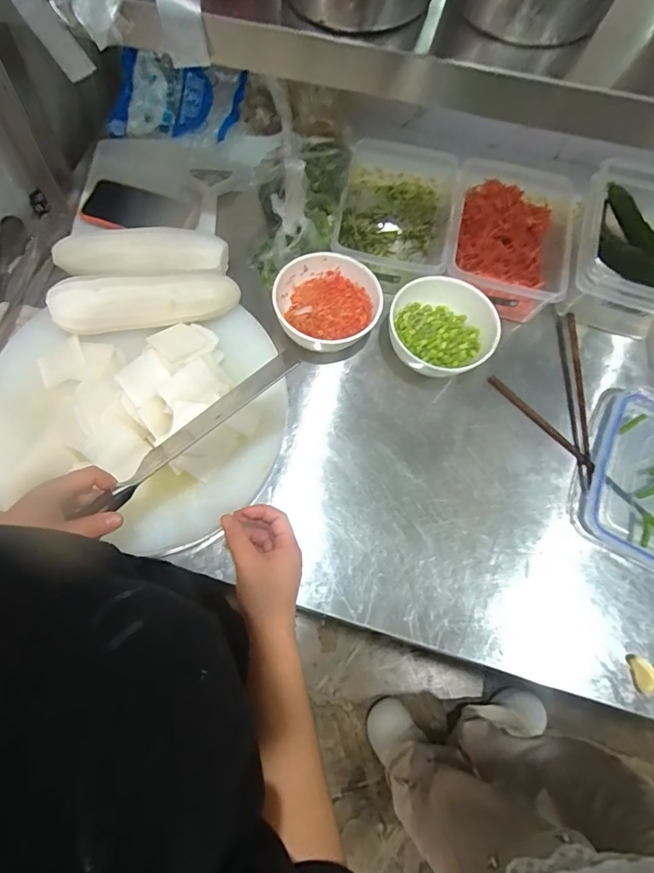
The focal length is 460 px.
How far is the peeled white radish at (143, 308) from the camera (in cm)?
57.6
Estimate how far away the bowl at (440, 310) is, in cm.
60.1
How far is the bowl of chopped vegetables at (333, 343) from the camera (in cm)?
61.3
